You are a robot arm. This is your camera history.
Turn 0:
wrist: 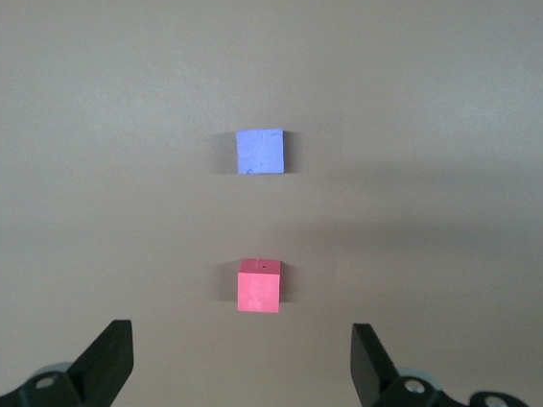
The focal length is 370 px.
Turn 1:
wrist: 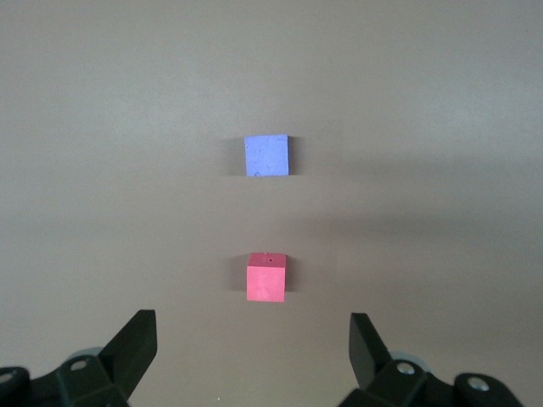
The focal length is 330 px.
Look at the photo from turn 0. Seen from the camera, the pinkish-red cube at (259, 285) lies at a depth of 534 millimetres.
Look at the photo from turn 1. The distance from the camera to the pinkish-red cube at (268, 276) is 519 millimetres.
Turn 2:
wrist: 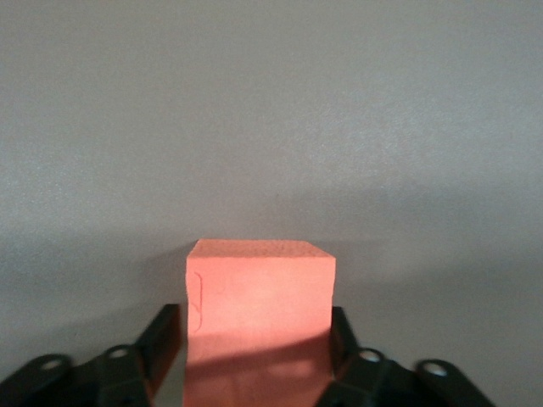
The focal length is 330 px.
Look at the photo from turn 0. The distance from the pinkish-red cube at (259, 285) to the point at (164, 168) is 227 millimetres.
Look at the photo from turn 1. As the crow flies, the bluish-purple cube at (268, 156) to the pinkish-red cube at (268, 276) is 188 millimetres.
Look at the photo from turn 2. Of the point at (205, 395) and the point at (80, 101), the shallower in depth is the point at (205, 395).
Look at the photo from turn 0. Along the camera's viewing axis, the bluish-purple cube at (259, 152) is 497 millimetres out.
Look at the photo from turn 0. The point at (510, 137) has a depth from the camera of 542 millimetres.
